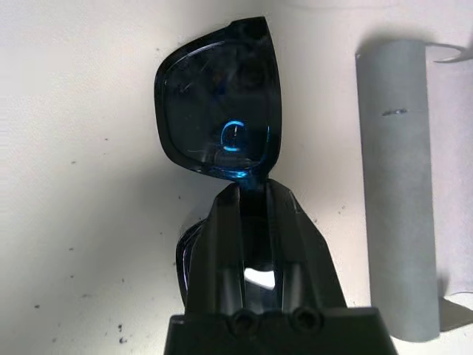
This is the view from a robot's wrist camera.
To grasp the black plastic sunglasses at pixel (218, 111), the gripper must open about 58 millimeters.
